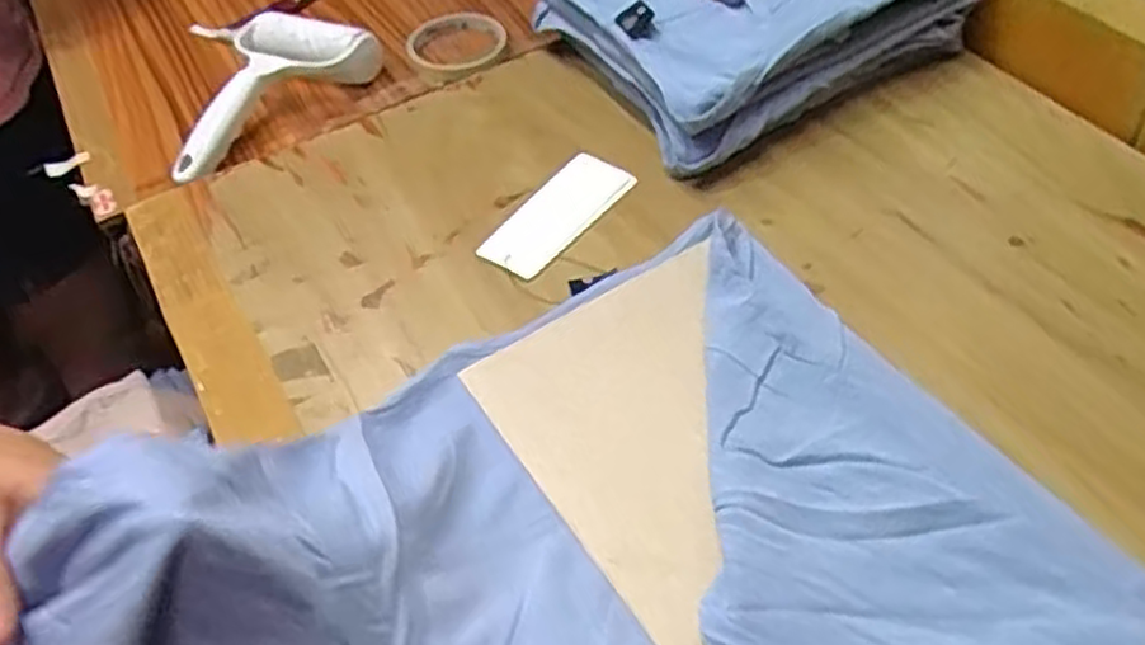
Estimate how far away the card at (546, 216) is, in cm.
60.8
